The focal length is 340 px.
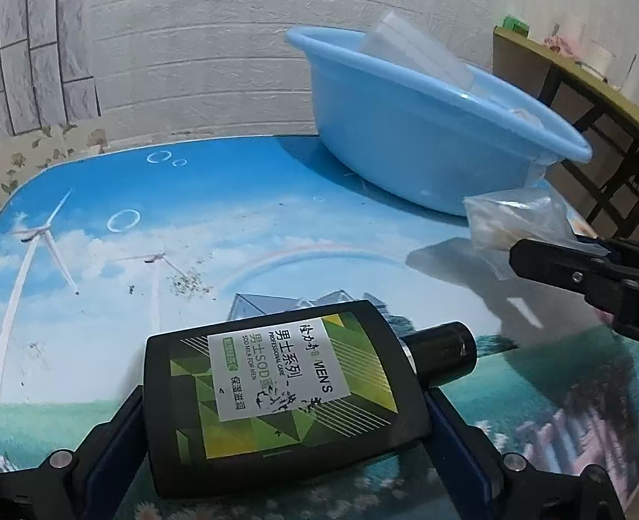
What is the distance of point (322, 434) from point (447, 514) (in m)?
0.07

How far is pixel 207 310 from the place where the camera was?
14.2 cm

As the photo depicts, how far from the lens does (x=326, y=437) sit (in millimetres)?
87

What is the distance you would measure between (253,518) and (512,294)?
188 millimetres

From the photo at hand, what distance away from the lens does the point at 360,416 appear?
0.09 meters

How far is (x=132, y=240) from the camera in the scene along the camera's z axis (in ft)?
0.54

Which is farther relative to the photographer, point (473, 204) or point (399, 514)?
point (473, 204)

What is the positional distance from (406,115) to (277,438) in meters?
0.17

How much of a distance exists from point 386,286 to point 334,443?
0.10m

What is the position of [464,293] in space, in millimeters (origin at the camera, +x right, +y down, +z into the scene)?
(84, 17, 179)

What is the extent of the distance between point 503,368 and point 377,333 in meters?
0.09

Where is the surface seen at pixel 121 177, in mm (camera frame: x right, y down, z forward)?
(-143, -65, 209)

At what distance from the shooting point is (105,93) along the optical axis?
1.657ft

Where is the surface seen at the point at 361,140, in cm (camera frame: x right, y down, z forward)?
(2.8, -7.7, 20.5)

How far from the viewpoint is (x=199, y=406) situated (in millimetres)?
87

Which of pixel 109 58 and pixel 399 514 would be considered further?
pixel 109 58

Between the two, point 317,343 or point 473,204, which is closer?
point 317,343

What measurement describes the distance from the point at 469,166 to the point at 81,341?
0.22 meters

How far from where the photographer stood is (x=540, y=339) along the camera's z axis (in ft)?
0.54

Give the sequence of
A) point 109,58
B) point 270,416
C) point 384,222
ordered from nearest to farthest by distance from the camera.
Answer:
point 270,416
point 384,222
point 109,58

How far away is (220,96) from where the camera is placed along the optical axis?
60.7 centimetres

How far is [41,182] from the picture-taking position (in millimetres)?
198

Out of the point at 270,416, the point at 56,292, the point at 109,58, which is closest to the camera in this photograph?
the point at 270,416
